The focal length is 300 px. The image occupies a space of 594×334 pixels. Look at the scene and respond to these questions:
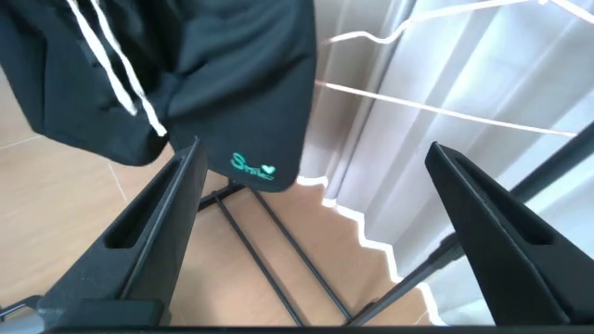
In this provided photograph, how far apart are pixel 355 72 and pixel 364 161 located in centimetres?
33.6

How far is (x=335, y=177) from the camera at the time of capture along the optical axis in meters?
1.288

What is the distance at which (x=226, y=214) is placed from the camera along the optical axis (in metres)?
1.307

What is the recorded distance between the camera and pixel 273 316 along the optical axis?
107.7cm

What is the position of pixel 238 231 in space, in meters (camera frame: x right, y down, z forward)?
(-0.245, 0.277, 1.268)

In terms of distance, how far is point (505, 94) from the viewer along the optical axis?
2.185ft

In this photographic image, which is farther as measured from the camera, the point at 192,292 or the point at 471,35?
the point at 192,292

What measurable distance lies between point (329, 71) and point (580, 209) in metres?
0.790

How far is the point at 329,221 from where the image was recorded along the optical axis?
1372 millimetres

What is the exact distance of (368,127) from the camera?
103.8 cm

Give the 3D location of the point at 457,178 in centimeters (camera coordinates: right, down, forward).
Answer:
(7.9, 0.6, 14.6)

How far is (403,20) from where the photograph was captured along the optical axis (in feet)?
2.514

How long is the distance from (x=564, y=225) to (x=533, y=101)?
31.1cm

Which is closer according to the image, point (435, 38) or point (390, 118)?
point (435, 38)

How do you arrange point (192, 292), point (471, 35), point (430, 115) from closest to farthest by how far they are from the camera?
point (471, 35) < point (430, 115) < point (192, 292)

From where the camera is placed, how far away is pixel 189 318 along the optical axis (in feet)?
3.392

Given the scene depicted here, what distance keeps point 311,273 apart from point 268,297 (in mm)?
195

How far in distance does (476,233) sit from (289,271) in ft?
3.752

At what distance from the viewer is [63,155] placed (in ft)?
4.217

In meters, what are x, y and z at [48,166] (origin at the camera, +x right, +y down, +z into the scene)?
(-1.040, 0.001, 1.234)

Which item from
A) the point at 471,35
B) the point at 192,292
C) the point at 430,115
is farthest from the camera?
the point at 192,292

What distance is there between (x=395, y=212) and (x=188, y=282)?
833mm

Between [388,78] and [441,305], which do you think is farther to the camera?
[441,305]
